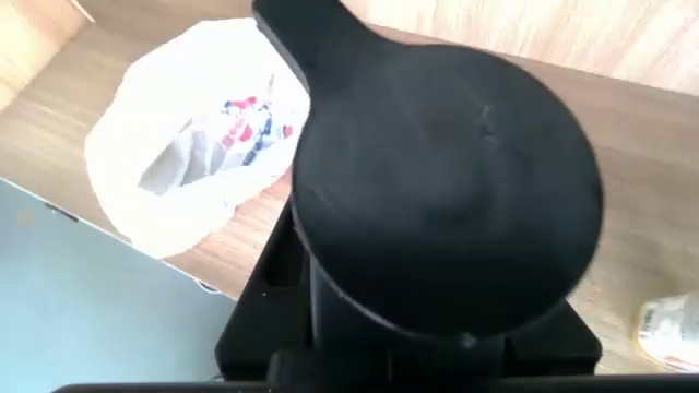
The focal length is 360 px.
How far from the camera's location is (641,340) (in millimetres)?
347

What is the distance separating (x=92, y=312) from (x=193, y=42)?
1104mm

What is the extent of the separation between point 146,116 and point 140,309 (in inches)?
34.92

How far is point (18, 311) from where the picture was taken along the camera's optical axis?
117.4 centimetres

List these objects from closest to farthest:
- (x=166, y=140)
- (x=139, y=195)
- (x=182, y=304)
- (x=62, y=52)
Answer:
(x=139, y=195), (x=166, y=140), (x=62, y=52), (x=182, y=304)

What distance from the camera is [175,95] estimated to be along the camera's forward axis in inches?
20.52

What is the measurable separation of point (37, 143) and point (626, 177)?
0.87 meters

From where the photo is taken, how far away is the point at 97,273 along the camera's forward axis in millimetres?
1204

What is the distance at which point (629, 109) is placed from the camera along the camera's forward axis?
1.549 feet

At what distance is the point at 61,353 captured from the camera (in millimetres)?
1103

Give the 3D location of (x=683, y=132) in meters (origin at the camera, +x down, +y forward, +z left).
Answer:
(-0.076, 0.449, -0.429)

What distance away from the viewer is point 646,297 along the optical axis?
0.38 metres

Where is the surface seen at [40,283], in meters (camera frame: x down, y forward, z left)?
(0.316, 1.208, 1.061)

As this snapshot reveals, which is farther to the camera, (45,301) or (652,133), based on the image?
(45,301)

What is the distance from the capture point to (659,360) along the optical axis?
344 millimetres

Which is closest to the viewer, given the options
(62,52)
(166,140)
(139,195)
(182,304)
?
(139,195)

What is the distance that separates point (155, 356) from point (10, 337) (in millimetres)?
516

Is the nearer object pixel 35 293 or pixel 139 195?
pixel 139 195

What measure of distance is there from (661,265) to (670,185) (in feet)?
0.35

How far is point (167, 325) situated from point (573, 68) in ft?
4.03

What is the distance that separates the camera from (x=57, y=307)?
1168 mm

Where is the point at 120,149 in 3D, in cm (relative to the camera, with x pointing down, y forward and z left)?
(-6.0, 48.9, 31.6)

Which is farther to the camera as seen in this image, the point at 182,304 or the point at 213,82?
the point at 182,304
